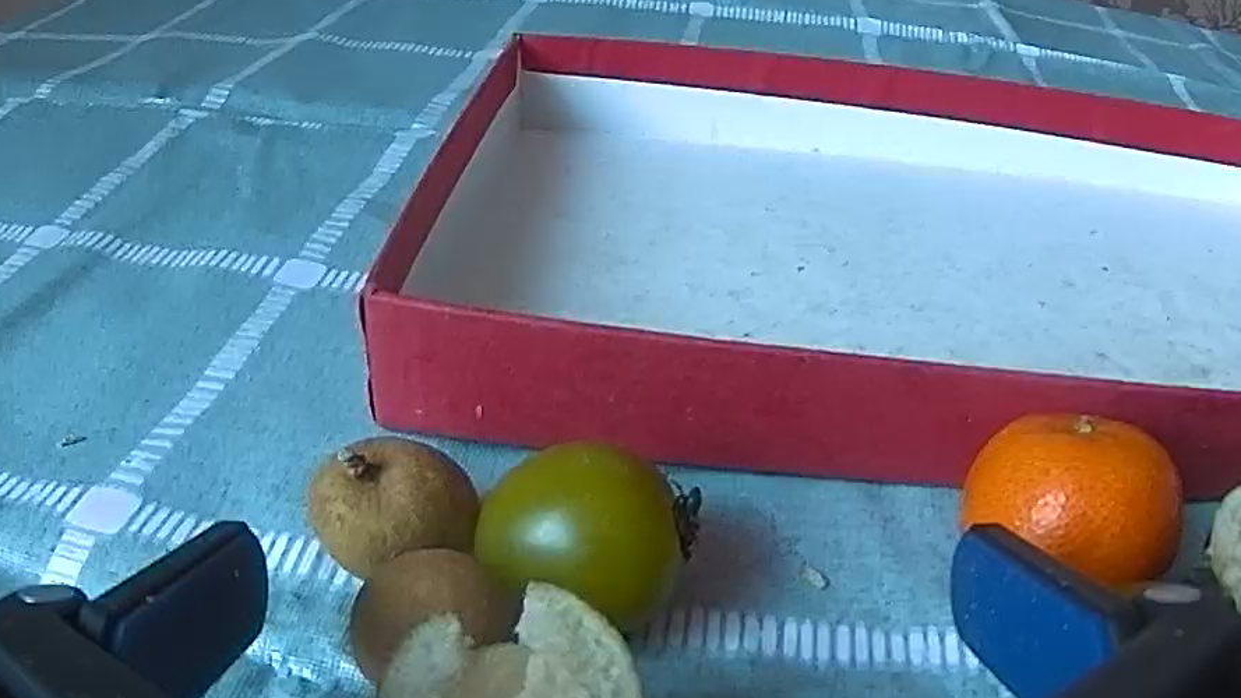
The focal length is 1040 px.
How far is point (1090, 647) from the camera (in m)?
0.097
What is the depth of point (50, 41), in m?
0.468
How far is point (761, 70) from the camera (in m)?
0.358
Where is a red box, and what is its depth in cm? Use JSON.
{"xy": [574, 272], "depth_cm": 27.9}
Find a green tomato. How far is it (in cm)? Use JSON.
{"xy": [589, 518], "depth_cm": 16.3}
